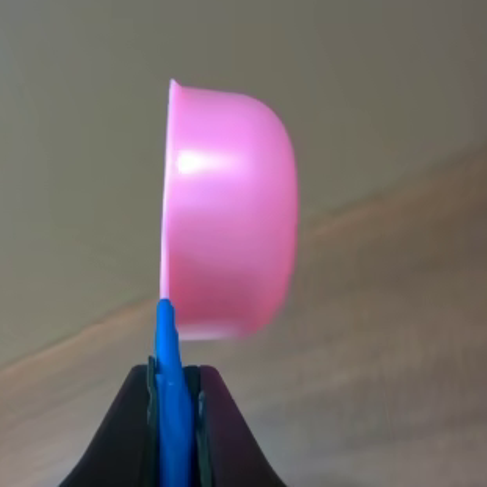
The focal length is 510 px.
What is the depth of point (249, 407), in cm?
44.3
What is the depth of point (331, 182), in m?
0.497
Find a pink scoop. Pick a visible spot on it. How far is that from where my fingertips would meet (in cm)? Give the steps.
Where the fingertips would meet: pixel (175, 390), depth ≈ 9.5 cm
Pink scoop: pixel (229, 223), depth ≈ 11.5 cm
Ahead = object depth − fingertip depth = 11.5 − 9.5 = 2.0 cm
Right of the fingertips ≈ 1.2 cm
Down from the fingertips ≈ -3.1 cm
Total distance = √(ahead² + right² + down²) = √(2.0² + 1.2² + (-3.1)²) = 3.9 cm
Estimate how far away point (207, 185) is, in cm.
11.6
